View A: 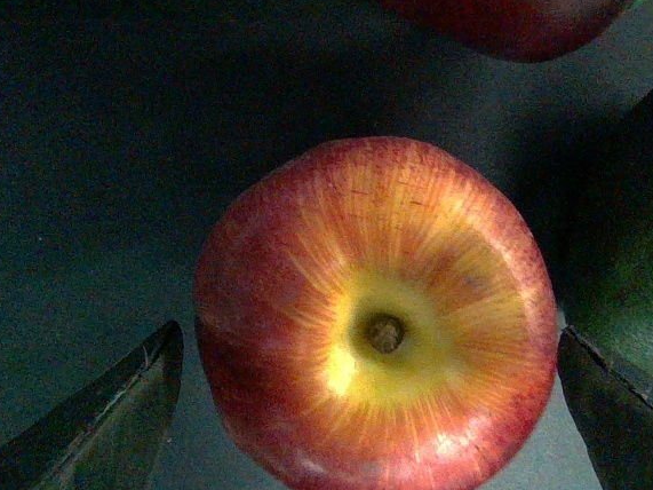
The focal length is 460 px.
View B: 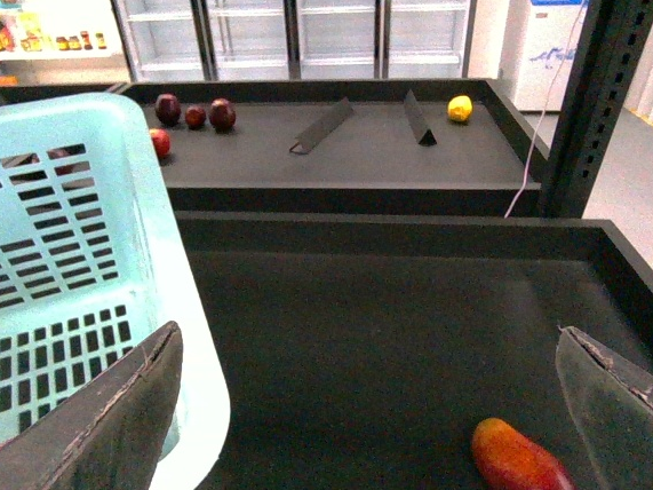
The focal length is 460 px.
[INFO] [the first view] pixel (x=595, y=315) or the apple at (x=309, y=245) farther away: pixel (x=595, y=315)
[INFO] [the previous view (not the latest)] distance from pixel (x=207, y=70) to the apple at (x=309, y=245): 82 millimetres
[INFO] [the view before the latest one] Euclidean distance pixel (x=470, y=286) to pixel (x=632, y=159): 69 millimetres
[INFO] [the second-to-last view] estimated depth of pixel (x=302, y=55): 134 millimetres
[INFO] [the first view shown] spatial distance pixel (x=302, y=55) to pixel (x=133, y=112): 52 millimetres
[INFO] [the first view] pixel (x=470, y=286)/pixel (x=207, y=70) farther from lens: pixel (x=207, y=70)
